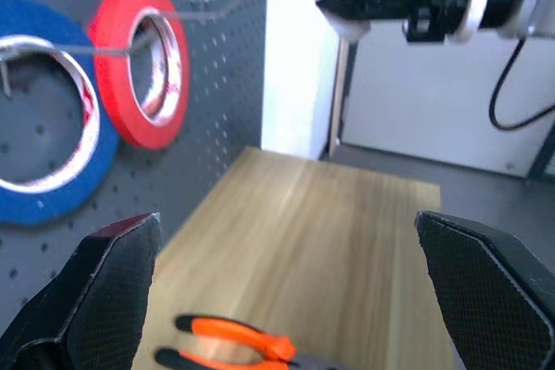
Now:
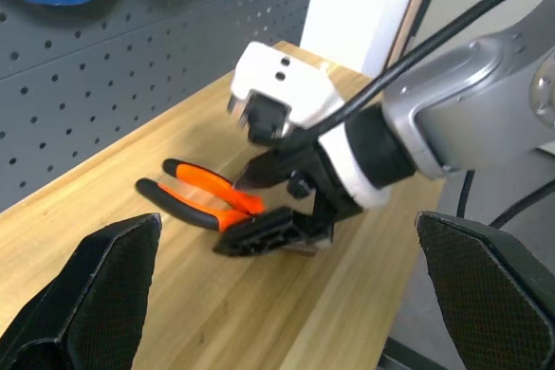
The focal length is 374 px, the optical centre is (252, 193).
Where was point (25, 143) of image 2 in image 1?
hidden
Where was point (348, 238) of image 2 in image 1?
[381, 354]
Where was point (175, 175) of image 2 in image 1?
[190, 331]
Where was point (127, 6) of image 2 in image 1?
[113, 179]
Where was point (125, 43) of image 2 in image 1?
[115, 211]
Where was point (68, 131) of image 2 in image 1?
hidden
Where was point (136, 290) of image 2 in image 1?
on the gripper
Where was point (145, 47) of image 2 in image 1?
[133, 207]
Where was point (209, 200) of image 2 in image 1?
[232, 351]
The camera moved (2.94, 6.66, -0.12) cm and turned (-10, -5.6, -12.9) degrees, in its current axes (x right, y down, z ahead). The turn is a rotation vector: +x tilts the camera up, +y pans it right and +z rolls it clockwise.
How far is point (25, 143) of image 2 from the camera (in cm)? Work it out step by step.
Match in image 1: hidden, so can't triangulate
Estimated depth ≈ 27.7 cm
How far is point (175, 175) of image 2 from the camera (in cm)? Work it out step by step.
Match in image 1: (190, 331)
Lens distortion: small
Without the rotation = (190, 331) rotated by (10, 5.6, 12.9) degrees = (208, 248)
Disparity in y = 248 - 175 = 73 px
Pixels from centre = 248 - 193 = 55 px
Depth = (focal length · move down - pixels from centre · move ahead) / disparity = (374 · 6.66 - 55 · (-0.12)) / 73 = (2490.84 - (-6.6)) / 73 = 2497.44 / 73 = 34.2 cm
